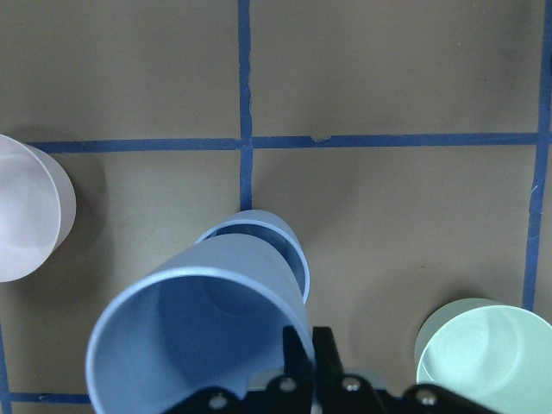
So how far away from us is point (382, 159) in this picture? It's roughly 33.4 cm from the lens.
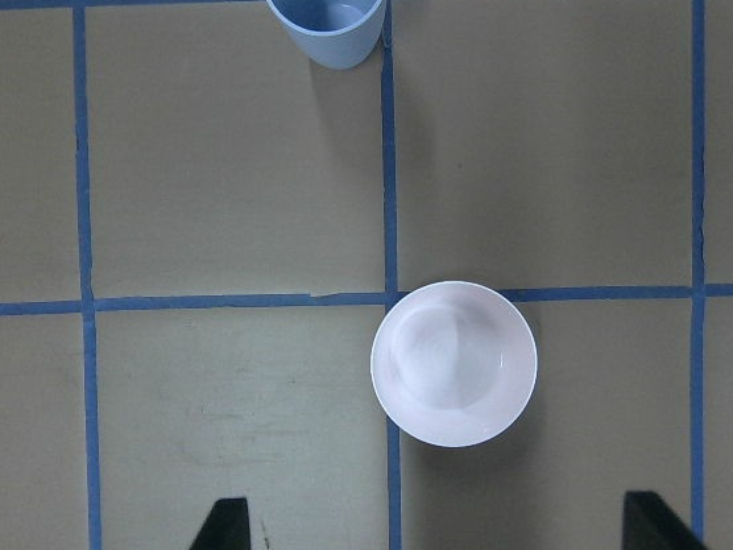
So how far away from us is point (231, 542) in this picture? It's roughly 12.9 cm from the lens.
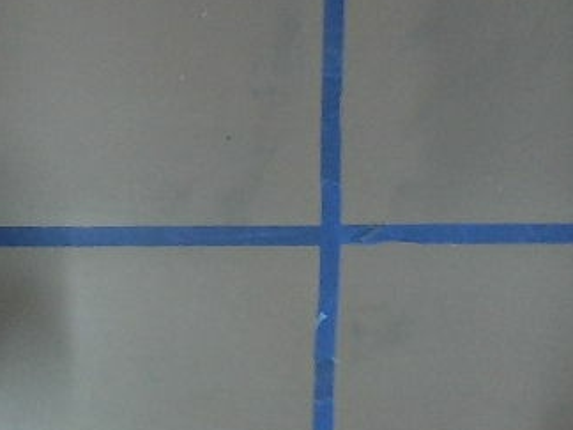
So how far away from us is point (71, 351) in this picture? It's roughly 39.4 cm from the lens.
